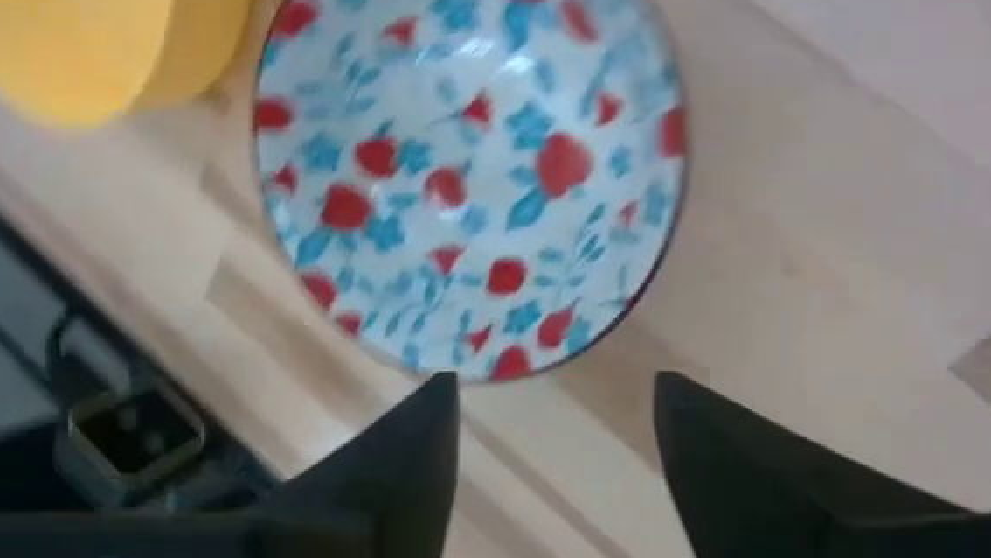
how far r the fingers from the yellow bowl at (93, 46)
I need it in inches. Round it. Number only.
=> 10
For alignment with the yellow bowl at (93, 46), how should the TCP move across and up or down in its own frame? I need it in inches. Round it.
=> 7 left / 3 up
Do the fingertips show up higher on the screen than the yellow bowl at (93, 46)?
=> no
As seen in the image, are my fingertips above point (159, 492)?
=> yes
